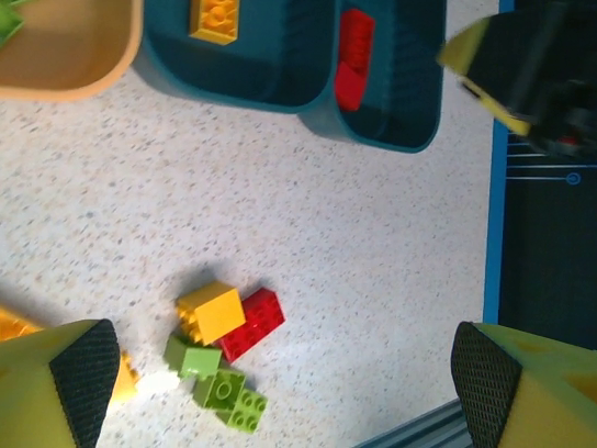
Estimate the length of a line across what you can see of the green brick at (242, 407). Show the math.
Physical span ≈ 3.1 cm
Edges: (234, 427), (249, 391)
Span in the image = sqrt((249 - 234)^2 + (427 - 391)^2) = 39 px
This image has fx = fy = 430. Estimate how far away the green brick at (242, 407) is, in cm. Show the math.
Depth = focal length * physical span / span in the image = 430 * 3.1 / 39 = 34.2 cm
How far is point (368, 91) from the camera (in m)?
0.468
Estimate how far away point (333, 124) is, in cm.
36.7
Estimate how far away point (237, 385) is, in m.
0.354
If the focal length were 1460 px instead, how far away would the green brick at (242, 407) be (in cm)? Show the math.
Depth = focal length * physical span / span in the image = 1460 * 3.1 / 39 = 116.1 cm
